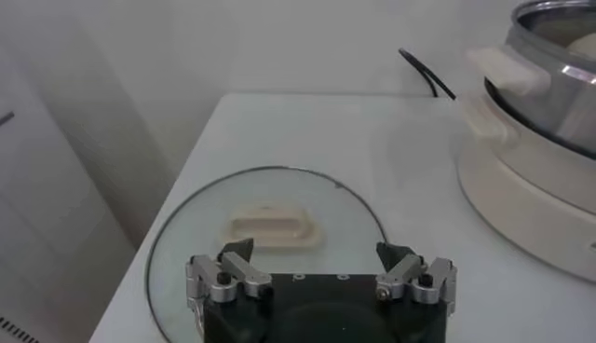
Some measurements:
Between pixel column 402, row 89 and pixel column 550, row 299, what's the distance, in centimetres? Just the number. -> 43.7
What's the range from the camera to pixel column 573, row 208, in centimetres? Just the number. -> 30.1
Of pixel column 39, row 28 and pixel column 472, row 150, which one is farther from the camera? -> pixel column 39, row 28
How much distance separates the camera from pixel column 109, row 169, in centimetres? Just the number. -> 81.3
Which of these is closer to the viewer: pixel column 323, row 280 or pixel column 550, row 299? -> pixel column 323, row 280
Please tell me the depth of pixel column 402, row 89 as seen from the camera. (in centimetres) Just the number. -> 62.8
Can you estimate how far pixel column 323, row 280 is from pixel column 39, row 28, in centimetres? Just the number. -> 74.8
